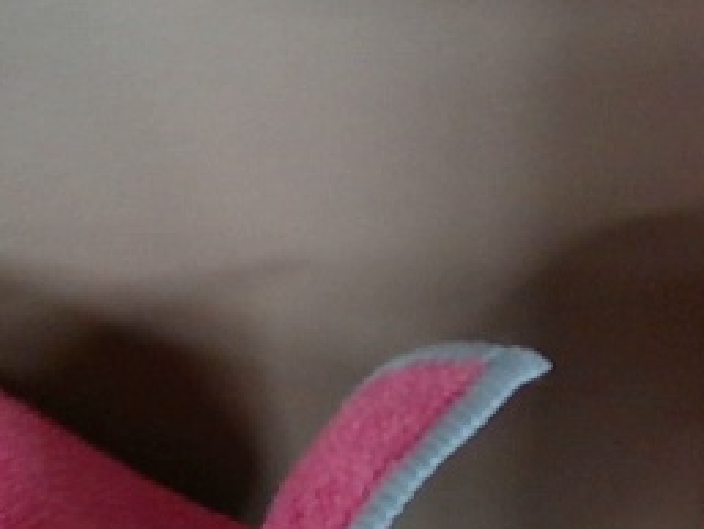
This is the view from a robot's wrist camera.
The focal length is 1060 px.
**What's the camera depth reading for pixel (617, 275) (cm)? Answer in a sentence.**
I'd say 24.0 cm.

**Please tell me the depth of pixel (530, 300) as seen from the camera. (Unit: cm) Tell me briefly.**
24.1 cm, roughly.

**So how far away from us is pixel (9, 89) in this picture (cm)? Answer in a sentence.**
The depth is 21.3 cm.

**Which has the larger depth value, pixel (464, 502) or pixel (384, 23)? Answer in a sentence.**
Pixel (464, 502) sits farther back.

